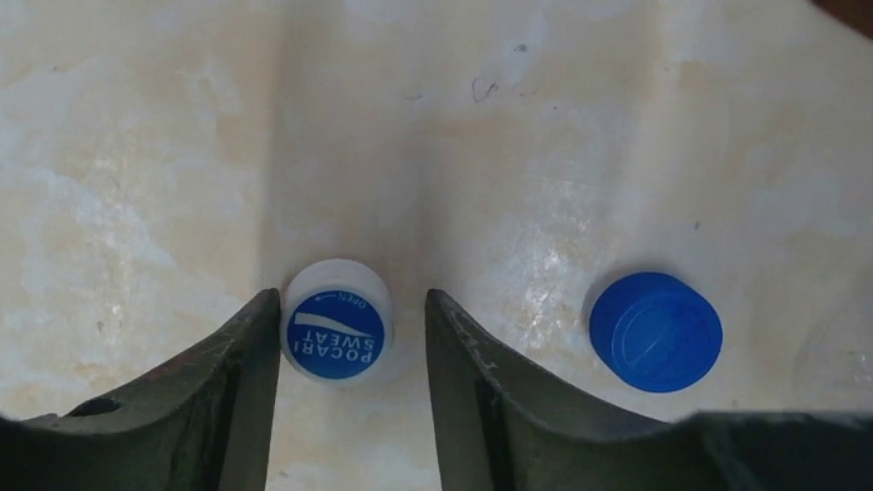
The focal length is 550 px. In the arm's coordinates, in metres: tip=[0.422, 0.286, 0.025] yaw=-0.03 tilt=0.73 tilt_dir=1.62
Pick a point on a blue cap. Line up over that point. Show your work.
Blue cap: at (656, 322)
Going straight down, the gripper lands at: (354, 299)
Gap right in the picture ≈ 0.077 m
Gap up in the picture ≈ -0.003 m
Picture right, in the arm's axes = (cos(yaw), sin(yaw)) = (cos(-0.03), sin(-0.03)) = (1.000, -0.030)
Picture up, in the arm's axes = (-sin(yaw), cos(yaw)) = (0.030, 1.000)
Move = gap right * picture right + gap up * picture up = 0.077 * (1.000, -0.030) + (-0.003) * (0.030, 1.000) = (0.077, -0.005) m
New position = tip + move = (0.422, 0.286) + (0.077, -0.005) = (0.499, 0.281) m
Distance to move = sqrt(0.077^2 + (-0.005)^2) = 0.077 m
Already lined up (within 0.02 m)? 0.077 >= 0.02, so no
